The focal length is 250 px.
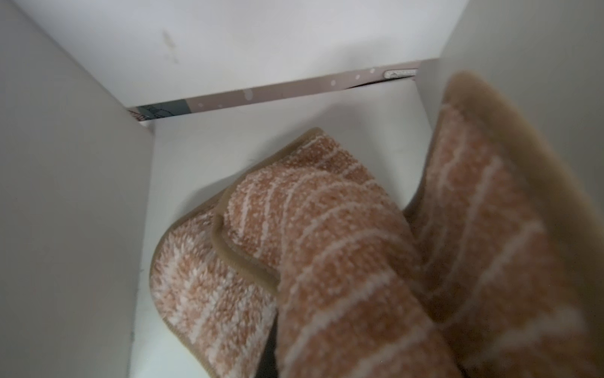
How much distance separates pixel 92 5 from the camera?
3.22 inches

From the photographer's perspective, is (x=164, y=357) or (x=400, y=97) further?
(x=400, y=97)

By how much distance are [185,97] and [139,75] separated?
2.1 centimetres

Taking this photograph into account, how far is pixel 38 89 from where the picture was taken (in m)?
0.084

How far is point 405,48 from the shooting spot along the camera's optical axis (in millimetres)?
120

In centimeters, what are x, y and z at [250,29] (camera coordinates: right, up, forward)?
(-2.1, 6.1, 10.0)

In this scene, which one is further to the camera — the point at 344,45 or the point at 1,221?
the point at 344,45

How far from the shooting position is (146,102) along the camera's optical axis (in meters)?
0.127

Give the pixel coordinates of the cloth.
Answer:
(343, 262)

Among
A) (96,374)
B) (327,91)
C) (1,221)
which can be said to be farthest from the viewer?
(327,91)

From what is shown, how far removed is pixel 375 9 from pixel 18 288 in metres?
0.156

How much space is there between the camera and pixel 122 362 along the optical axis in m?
0.117

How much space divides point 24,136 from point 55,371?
7.7 centimetres

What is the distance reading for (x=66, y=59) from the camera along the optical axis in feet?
0.314

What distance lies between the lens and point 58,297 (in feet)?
0.303

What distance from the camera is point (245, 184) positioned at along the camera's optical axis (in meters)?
0.114

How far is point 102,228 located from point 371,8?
143 millimetres

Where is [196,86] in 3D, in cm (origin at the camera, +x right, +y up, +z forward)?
(-5.3, 4.8, 12.2)
